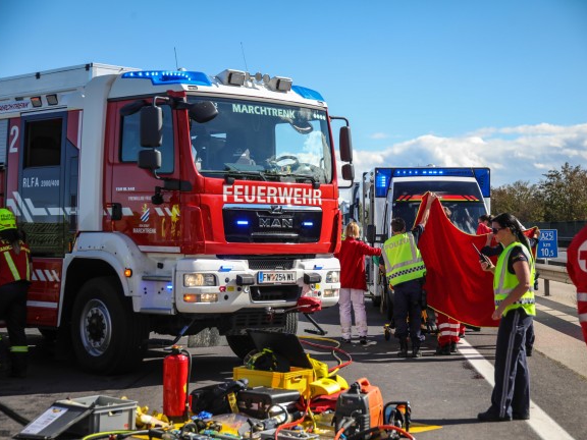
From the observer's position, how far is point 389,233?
15790 mm

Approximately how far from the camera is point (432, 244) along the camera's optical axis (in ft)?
39.2

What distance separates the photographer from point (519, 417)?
23.6 ft

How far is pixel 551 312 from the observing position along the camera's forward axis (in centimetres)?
1613

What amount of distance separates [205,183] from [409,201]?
25.5 feet

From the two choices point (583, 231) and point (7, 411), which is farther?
point (7, 411)

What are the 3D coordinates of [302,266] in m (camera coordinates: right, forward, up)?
(0.11, 9.59, -0.57)

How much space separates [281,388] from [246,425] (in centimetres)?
76

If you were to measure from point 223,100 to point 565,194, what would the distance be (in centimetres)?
5219

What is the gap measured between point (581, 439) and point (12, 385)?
605 centimetres

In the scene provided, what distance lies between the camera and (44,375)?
9532 millimetres

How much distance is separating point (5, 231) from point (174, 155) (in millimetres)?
2387

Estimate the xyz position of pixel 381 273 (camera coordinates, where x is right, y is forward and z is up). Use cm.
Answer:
(179, 1584, -109)

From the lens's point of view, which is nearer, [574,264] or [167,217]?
[574,264]

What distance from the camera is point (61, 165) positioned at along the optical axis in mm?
10016

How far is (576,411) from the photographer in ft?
24.4

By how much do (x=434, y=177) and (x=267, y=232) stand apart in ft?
24.9

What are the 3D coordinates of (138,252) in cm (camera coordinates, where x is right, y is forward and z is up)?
(-180, 907, -37)

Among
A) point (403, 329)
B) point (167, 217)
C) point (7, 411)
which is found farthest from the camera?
point (403, 329)

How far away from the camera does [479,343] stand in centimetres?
1227

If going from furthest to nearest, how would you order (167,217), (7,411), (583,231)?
(167,217), (7,411), (583,231)

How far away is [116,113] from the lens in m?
9.44

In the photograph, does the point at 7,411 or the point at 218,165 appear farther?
the point at 218,165
